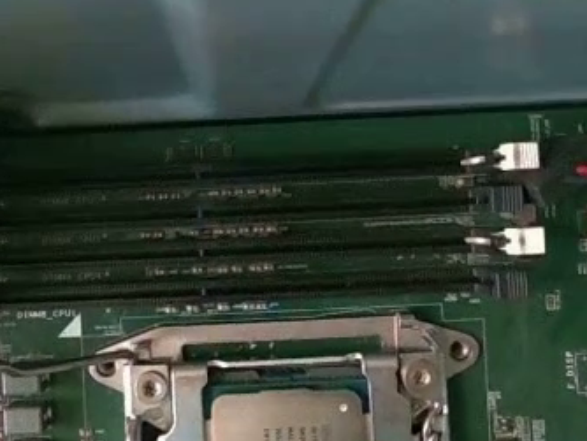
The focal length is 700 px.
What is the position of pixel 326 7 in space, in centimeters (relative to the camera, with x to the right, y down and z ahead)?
(0.4, -2.7, 9.0)

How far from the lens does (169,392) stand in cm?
18.3

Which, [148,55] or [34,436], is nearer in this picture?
[148,55]

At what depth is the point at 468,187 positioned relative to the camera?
0.612 ft

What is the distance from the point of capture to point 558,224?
19.5cm

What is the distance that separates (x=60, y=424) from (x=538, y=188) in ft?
0.443

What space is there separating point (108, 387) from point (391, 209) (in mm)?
89

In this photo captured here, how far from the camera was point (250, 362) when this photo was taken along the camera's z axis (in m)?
0.181

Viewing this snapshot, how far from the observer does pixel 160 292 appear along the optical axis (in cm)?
18.5

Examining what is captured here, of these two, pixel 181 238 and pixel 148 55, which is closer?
pixel 148 55

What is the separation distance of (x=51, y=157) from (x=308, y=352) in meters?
0.086

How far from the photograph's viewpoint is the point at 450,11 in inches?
3.89

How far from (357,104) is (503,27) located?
0.071 meters

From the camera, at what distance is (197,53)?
4.64 inches

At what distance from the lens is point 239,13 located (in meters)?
0.092

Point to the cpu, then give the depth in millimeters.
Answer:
(262, 431), 180 millimeters

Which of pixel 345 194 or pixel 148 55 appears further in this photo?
pixel 345 194

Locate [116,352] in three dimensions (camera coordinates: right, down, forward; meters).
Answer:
(-0.045, 0.033, 0.175)
